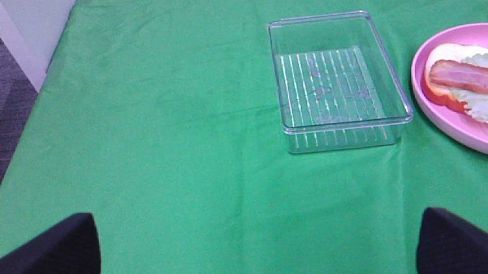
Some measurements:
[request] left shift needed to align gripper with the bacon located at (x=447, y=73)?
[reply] No.
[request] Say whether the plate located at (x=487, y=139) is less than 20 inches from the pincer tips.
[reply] Yes.
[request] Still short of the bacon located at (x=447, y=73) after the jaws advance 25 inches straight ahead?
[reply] No.
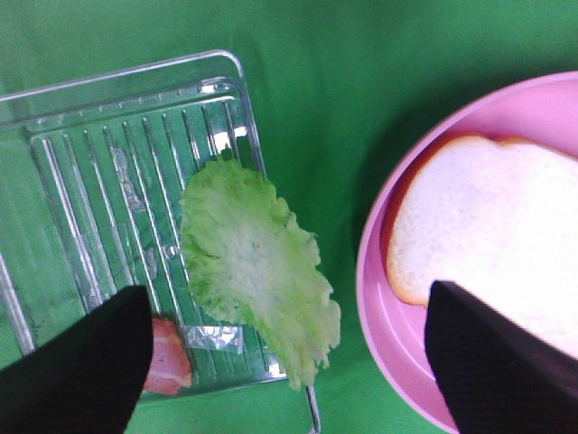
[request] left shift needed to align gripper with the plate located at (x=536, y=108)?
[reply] No.
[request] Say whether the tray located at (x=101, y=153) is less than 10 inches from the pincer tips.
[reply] Yes.
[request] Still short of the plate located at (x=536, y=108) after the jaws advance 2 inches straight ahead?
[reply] Yes.
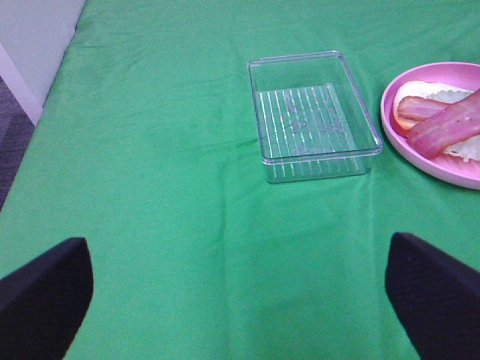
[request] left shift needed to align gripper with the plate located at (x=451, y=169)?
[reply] No.
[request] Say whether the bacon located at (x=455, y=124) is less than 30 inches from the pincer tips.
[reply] Yes.
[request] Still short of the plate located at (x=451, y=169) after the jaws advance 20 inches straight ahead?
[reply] No.
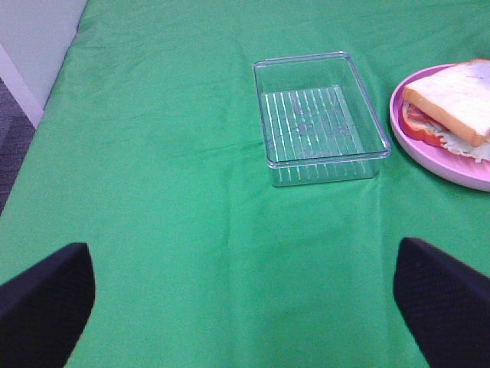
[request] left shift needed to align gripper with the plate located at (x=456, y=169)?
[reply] No.
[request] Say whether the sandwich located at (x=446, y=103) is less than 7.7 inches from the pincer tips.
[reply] No.
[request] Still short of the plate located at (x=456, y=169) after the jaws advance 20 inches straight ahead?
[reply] No.
